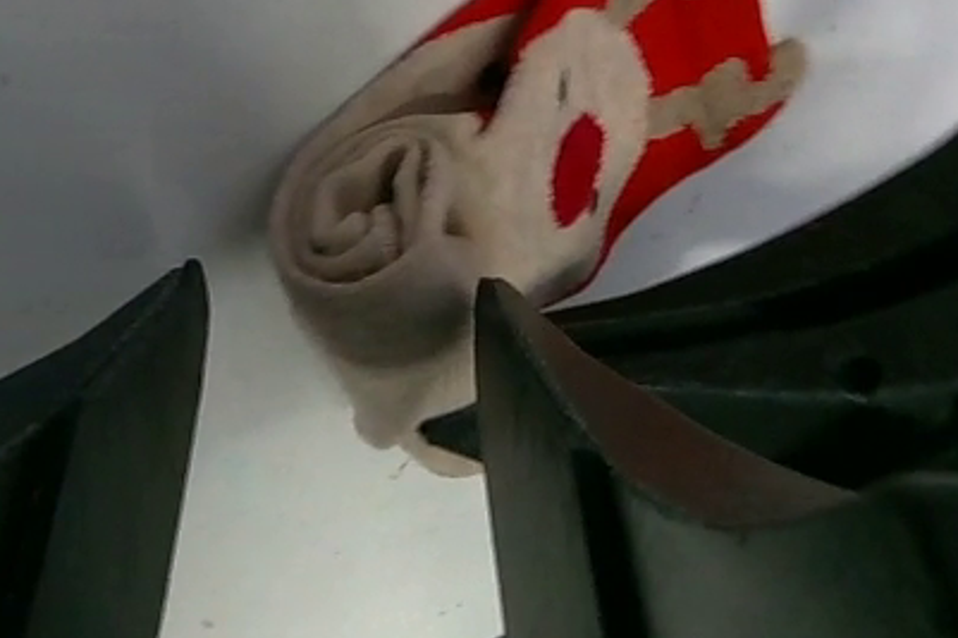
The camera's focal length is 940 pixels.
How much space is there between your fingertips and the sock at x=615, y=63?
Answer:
The gap is 7.6cm.
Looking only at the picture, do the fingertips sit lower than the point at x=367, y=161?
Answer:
Yes.
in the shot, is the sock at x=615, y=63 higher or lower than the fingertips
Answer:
In the shot, the sock at x=615, y=63 appears higher than the fingertips.
